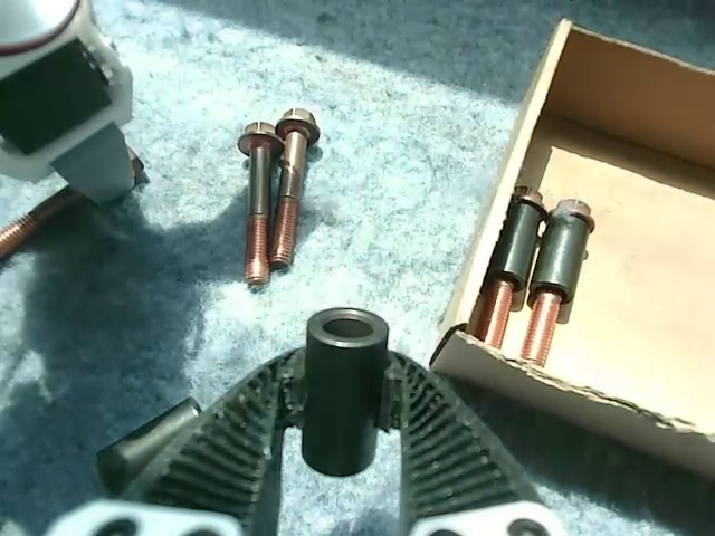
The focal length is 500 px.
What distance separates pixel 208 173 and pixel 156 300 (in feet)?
0.21

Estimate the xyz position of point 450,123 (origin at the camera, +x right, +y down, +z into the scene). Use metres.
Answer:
(0.041, -0.073, 0.253)

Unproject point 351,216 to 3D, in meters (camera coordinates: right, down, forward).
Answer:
(-0.008, -0.024, 0.224)

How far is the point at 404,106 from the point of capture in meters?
0.26

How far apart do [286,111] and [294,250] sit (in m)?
0.08

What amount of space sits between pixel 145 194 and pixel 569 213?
0.18m

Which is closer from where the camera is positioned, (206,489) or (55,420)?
(206,489)

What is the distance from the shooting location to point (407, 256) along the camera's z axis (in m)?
0.22

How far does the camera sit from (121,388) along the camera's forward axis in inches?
7.25

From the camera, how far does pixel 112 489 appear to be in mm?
159

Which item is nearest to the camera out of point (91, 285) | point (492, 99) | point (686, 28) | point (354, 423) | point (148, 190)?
point (354, 423)

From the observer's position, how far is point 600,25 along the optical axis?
29.5 cm

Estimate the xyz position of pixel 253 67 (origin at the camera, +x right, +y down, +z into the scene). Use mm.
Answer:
(-60, -103, 260)

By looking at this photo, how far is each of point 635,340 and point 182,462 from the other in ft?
0.61

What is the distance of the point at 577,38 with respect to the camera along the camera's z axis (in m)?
0.22

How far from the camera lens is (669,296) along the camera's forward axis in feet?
0.71

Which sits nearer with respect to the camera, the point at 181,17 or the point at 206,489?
the point at 206,489

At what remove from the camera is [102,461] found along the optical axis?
160 millimetres

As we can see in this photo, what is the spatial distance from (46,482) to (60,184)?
0.12 m

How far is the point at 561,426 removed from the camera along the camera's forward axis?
188 mm

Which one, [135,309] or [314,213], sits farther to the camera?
[314,213]

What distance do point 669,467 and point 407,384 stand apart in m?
0.13

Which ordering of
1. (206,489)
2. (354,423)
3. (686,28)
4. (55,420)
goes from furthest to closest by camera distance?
(686,28), (55,420), (354,423), (206,489)
